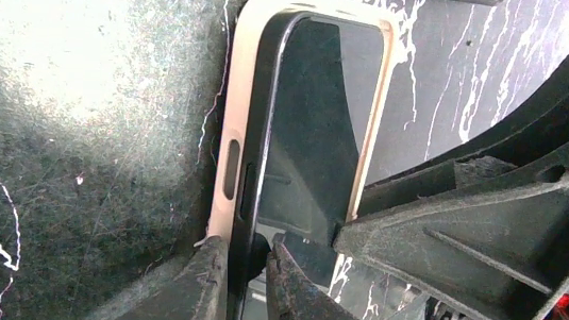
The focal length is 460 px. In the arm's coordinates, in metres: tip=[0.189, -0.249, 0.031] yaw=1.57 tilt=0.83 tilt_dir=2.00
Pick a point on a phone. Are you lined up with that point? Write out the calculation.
Phone: pixel (313, 63)
Spot straight below the gripper: (246, 250)
Error right in the image ≈ 0.030 m
Error up in the image ≈ 0.054 m
Image right, in the arm's axes = (cos(yaw), sin(yaw)) = (cos(1.57), sin(1.57)) = (0.001, 1.000)
Image up, in the arm's axes = (-sin(yaw), cos(yaw)) = (-1.000, 0.001)
Move = error right * image right + error up * image up = 0.030 * (0.001, 1.000) + 0.054 * (-1.000, 0.001) = (-0.054, 0.030) m
Target = tip + move = (0.189, -0.249) + (-0.054, 0.030) = (0.135, -0.219) m
Distance to move = sqrt((-0.054)^2 + 0.030^2) = 0.062 m
Lined up (within 0.02 m)? 0.062 >= 0.02, so no
